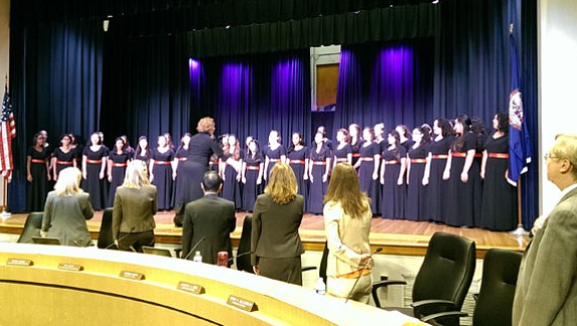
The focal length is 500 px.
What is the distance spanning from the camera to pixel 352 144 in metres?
8.84

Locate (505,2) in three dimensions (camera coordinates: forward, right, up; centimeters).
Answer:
(676, 285, 212)

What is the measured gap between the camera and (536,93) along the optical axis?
234 inches

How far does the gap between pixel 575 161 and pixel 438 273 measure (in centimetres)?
133

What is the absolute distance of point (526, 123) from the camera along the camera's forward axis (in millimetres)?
5867

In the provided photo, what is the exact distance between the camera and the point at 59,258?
2.48 metres

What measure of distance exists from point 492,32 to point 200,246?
558 cm

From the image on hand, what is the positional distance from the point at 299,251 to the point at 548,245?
202cm

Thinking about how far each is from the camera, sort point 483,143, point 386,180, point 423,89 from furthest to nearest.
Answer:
point 423,89 > point 386,180 > point 483,143

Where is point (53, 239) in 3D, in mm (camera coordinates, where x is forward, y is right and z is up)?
(3638, -1723, -565)

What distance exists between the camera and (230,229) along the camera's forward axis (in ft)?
13.3

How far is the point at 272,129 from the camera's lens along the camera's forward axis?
39.2 feet

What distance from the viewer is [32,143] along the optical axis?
9.22m

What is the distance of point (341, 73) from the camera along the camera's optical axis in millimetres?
10951

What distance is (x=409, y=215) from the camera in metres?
8.07

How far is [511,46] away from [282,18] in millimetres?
3940

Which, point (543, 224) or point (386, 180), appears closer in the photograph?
point (543, 224)

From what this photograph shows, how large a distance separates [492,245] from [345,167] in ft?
8.35

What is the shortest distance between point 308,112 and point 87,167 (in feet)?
16.3

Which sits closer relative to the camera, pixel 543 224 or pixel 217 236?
pixel 543 224

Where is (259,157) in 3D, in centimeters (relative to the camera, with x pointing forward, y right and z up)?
(972, -57, 11)

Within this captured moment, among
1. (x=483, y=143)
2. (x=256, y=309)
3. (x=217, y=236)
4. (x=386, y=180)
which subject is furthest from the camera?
(x=386, y=180)
